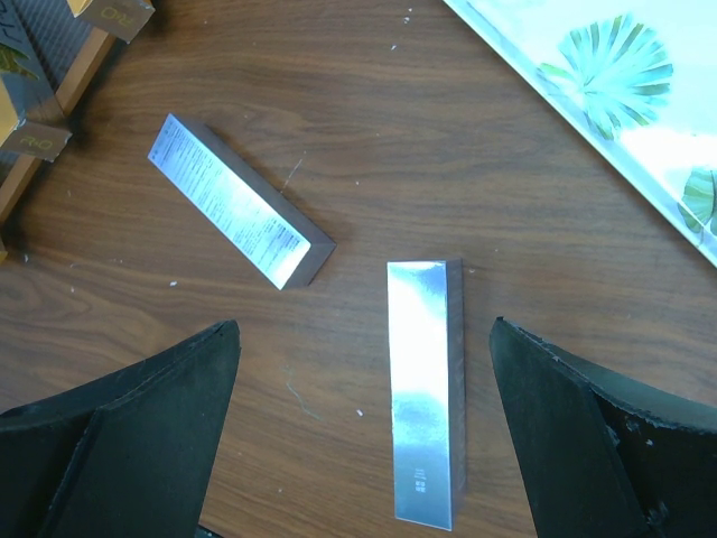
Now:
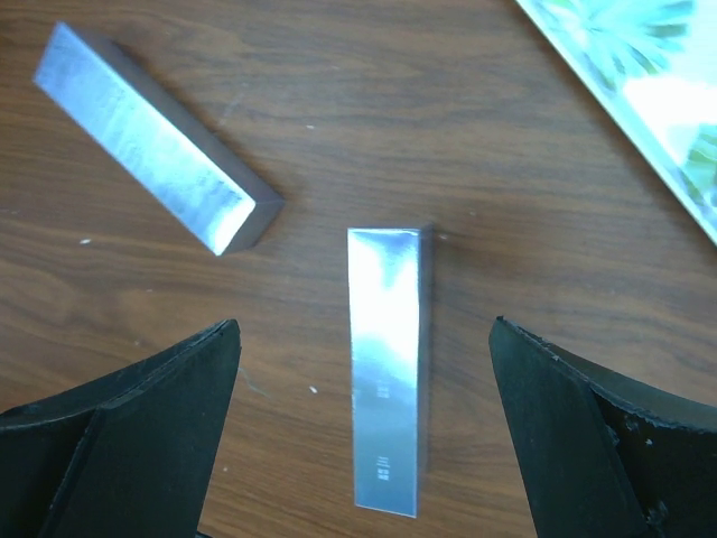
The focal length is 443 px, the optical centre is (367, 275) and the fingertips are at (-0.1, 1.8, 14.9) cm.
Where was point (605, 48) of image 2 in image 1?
[601, 107]
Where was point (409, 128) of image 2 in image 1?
[439, 180]
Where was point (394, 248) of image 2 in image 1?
[425, 278]
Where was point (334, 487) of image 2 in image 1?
[378, 508]
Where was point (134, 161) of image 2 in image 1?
[217, 215]
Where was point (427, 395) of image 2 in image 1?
[462, 416]
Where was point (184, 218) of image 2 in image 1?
[253, 258]
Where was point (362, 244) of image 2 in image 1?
[398, 275]
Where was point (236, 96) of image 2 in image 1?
[298, 161]
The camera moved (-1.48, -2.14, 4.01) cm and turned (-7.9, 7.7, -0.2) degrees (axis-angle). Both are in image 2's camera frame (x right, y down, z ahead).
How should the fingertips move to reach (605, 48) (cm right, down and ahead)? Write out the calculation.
Same point in image 1: (601, 107)
Lens distortion: small
With the camera's turn undone = (601, 107) rotated by (7.9, -7.7, 0.2) degrees = (542, 47)
Disparity in x = 542 - 605 = -63 px
Pixels from centre = 542 - 367 = 175 px
Depth = (focal length × move right - pixels from centre × move ahead) / disparity = (443 × (-1.48) - 175 × 4.01) / (-63) = (-655.64 - 701.75) / (-63) = -1357.39 / (-63) = 21.5 cm
Right of the camera ≈ 11.7 cm
Down from the camera ≈ -11.2 cm
From the fingertips = (right, down, depth) - fingertips = (11.7, -11.2, 21.5) - (-0.1, 1.8, 14.9) = (11.8, -13.0, 6.6) cm
Between the fingers? no
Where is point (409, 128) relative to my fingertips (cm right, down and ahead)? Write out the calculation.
Same point in image 1: (439, 180)
Lens distortion: small
With the camera's turn undone = (439, 180) rotated by (7.9, -7.7, 0.2) degrees = (381, 116)
Disparity in x = 381 - 409 = -28 px
Pixels from centre = 381 - 367 = 14 px
Depth = (focal length × move right - pixels from centre × move ahead) / disparity = (443 × (-1.48) - 14 × 4.01) / (-28) = (-655.64 - 56.14) / (-28) = -711.78 / (-28) = 25.4 cm
Right of the camera = (x - centre x) × depth / focal length = (409 - 367) × 25.4 / 443 = 2.4 cm
Down from the camera = (y - centre y) × depth / focal length = (128 - 275) × 25.4 / 443 = -8.4 cm
From the fingertips = (right, down, depth) - fingertips = (2.4, -8.4, 25.4) - (-0.1, 1.8, 14.9) = (2.5, -10.2, 10.5) cm
Between the fingers? no
